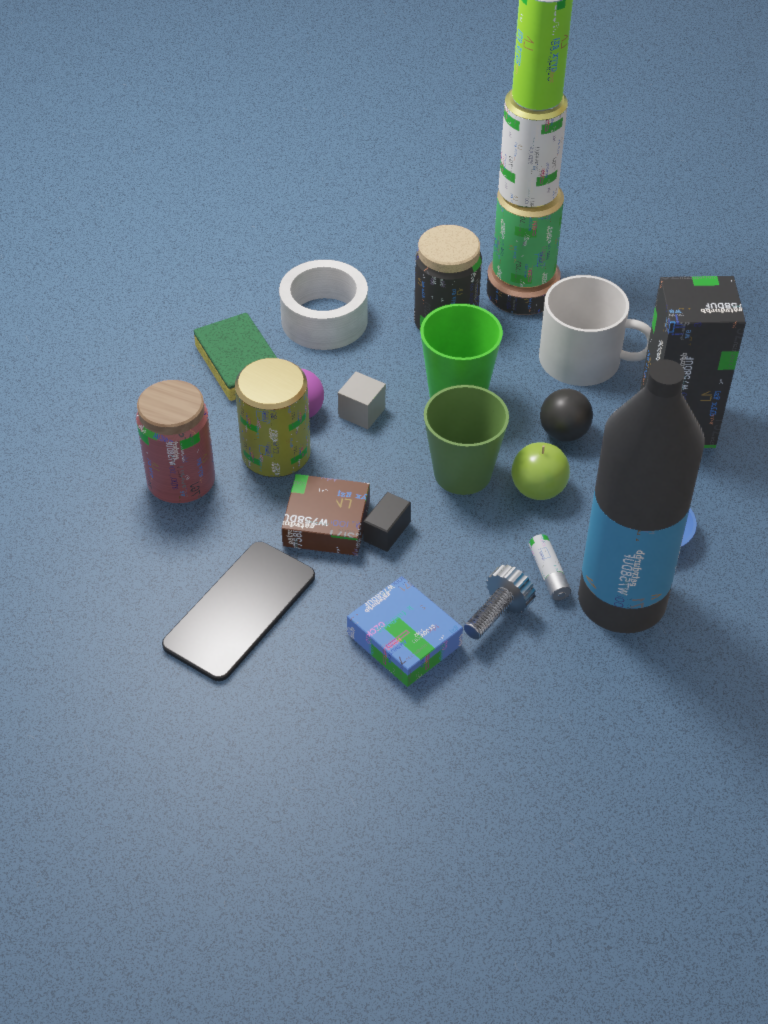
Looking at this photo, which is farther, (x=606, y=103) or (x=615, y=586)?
(x=606, y=103)

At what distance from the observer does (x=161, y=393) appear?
156.1cm

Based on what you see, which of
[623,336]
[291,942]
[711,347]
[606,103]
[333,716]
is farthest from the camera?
[606,103]

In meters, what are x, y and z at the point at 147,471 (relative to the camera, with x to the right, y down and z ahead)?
(-0.243, -0.042, 1.601)

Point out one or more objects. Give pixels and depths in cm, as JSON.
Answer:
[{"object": "can", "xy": [527, 242], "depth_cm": 173.6}]

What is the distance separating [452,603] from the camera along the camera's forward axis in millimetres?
1539

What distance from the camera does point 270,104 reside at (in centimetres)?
208.4

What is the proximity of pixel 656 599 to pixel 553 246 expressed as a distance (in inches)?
18.66

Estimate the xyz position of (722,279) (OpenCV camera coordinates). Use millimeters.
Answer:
(343, -236, 1579)

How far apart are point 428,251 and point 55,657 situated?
599mm

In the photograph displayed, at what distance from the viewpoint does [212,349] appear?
5.702ft

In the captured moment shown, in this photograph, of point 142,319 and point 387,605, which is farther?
point 142,319

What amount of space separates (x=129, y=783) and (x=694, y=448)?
23.00 inches

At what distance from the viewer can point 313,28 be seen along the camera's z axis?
2203mm

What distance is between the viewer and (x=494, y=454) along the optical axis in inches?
62.70

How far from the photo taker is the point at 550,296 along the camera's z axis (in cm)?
172.5

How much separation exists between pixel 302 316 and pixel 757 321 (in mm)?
529

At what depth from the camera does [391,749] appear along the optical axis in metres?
1.430
